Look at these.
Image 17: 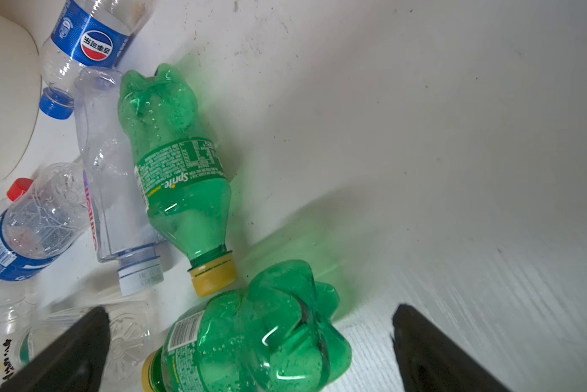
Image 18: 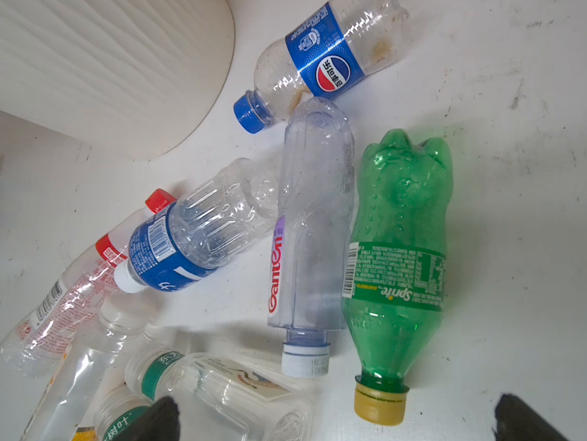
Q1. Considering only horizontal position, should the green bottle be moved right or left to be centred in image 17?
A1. right

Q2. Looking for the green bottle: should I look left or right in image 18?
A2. right

